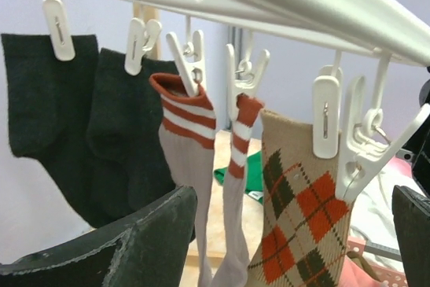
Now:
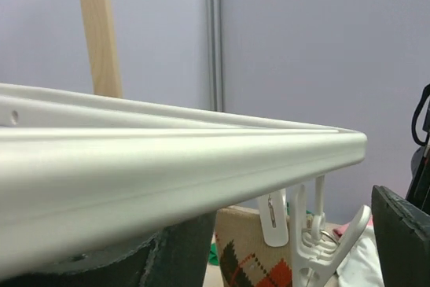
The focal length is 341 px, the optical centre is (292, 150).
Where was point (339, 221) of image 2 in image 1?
hidden
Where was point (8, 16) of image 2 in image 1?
out of view
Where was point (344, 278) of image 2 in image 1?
hidden
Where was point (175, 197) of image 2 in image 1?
moved
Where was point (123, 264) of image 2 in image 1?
on the gripper
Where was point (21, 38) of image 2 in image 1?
out of view
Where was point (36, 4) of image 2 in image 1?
out of view
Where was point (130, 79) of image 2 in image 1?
out of view
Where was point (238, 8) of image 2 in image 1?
out of view
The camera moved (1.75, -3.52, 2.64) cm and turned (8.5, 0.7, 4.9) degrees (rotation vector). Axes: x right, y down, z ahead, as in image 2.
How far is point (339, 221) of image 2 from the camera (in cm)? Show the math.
Match in image 1: hidden, so can't triangulate
Depth ≈ 96.0 cm
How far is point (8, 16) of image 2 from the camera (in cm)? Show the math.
Match in image 1: out of view, so can't triangulate
Depth ≈ 43.2 cm
